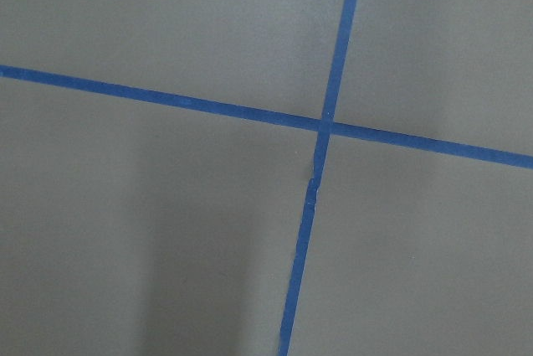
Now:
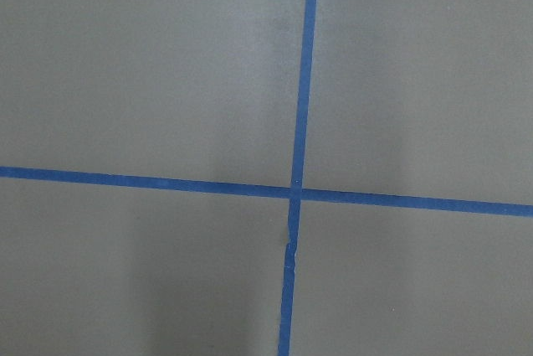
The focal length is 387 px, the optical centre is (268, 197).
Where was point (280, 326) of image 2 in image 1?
[294, 261]
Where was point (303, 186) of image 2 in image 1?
[334, 119]
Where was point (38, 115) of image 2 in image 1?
[57, 14]
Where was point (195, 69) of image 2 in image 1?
out of view
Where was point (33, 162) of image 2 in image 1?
[50, 66]
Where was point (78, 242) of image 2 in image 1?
[93, 155]
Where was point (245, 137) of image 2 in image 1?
[277, 60]
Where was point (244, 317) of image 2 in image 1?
[258, 248]
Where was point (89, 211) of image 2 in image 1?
[106, 124]
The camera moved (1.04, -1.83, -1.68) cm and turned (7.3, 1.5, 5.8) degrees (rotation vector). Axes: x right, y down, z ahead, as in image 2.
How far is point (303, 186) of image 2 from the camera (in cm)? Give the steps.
Same point in image 1: (334, 119)
Lens distortion: small
Without the rotation = (334, 119) rotated by (-7.3, -1.5, -5.8) degrees = (317, 164)
Parallax in y = 164 - 186 = -22 px
Pixels from centre = 164 - 197 = -33 px
Depth = (focal length · move down - pixels from centre · move ahead) / parallax = (387 · (-1.83) - (-33) · (-1.68)) / (-22) = (-708.21 - 55.44) / (-22) = -763.65 / (-22) = 34.7 cm
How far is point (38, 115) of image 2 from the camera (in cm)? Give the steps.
Same point in image 1: (57, 14)
Lens distortion: small
Without the rotation = (57, 14) rotated by (-7.3, -1.5, -5.8) degrees = (39, 90)
Parallax in y = 90 - 115 = -25 px
Pixels from centre = 90 - 197 = -107 px
Depth = (focal length · move down - pixels from centre · move ahead) / parallax = (387 · (-1.83) - (-107) · (-1.68)) / (-25) = (-708.21 - 179.76) / (-25) = -887.97 / (-25) = 35.5 cm
